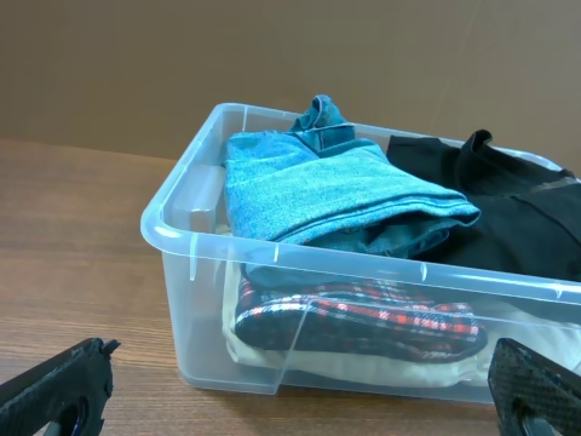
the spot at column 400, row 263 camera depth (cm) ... 21
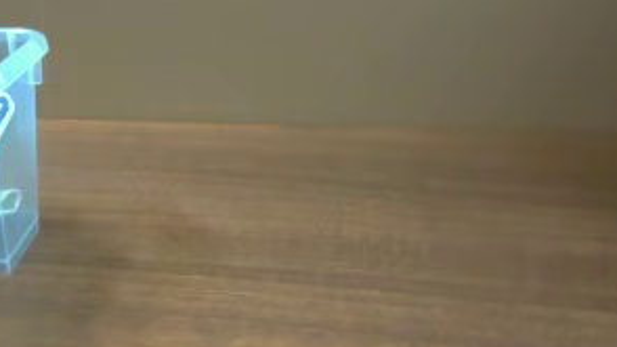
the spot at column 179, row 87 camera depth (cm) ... 62
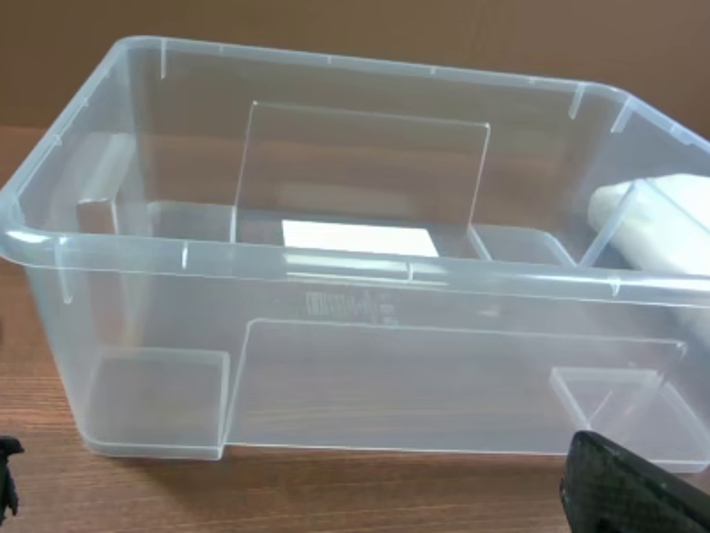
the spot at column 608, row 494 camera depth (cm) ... 9
